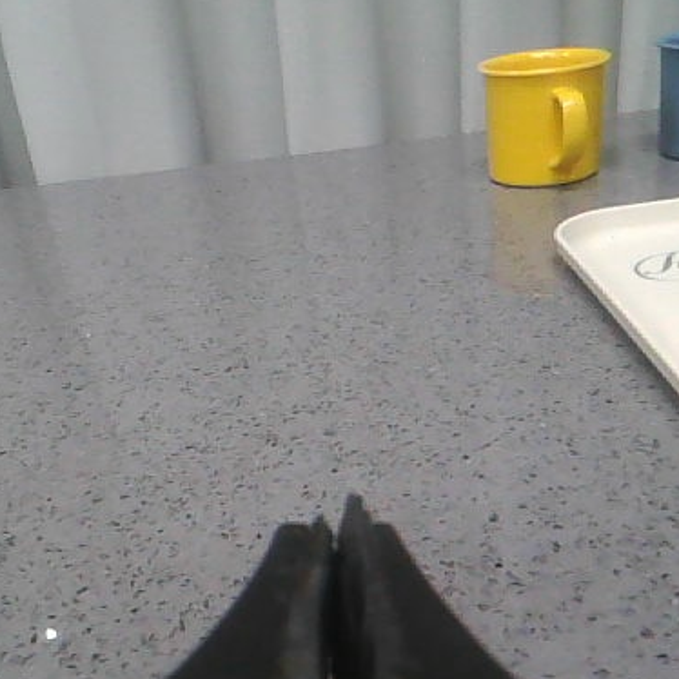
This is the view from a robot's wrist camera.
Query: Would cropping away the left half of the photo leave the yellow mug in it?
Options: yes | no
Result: yes
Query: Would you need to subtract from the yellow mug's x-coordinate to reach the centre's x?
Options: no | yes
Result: yes
